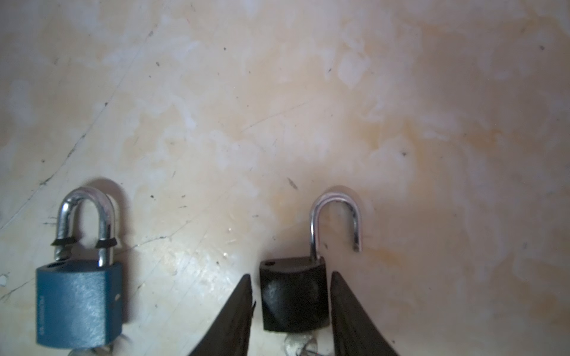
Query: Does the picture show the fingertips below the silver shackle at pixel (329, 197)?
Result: Yes
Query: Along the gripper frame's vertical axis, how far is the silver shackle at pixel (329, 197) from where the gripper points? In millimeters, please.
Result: Up: 32 millimeters
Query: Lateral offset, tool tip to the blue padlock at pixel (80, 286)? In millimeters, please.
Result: Left: 97 millimeters
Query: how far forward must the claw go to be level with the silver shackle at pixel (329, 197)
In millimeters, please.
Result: Around 24 millimeters
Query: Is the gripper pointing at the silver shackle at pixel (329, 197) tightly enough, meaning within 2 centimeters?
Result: No
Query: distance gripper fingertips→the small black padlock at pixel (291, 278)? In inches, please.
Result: Around 0.4 inches
